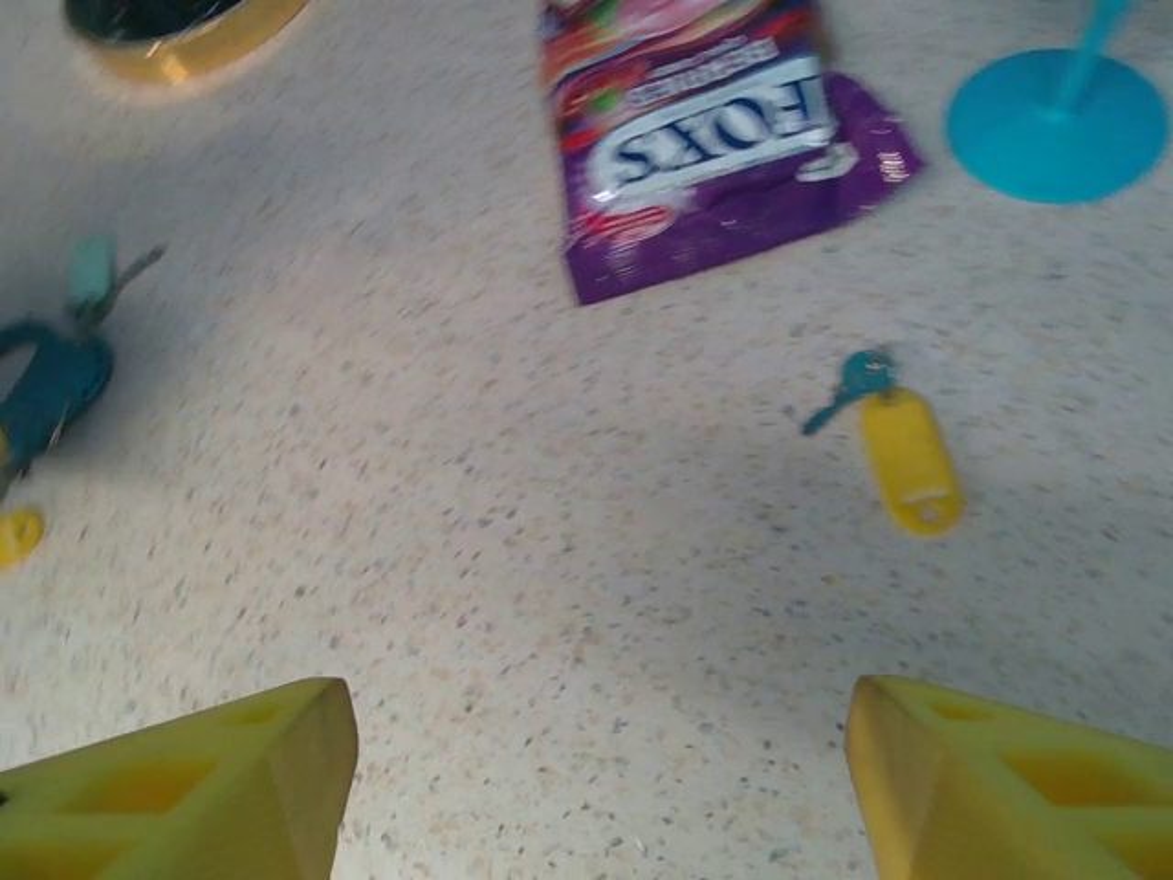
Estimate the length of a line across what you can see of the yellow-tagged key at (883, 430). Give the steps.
True size ≈ 5.5 cm
Endpoints: (838, 385), (963, 508)
Size in pixels = √((963 - 838)² + (508 - 385)²) = 175 px
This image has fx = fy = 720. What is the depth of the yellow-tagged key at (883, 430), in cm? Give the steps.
Depth = focal length · true size / size in pixels = 720 · 5.5 / 175 = 22.6 cm
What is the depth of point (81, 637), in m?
0.26
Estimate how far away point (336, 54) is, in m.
0.37
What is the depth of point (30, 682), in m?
0.26
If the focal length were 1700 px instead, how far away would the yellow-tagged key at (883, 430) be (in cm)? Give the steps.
Depth = focal length · true size / size in pixels = 1700 · 5.5 / 175 = 53.4 cm
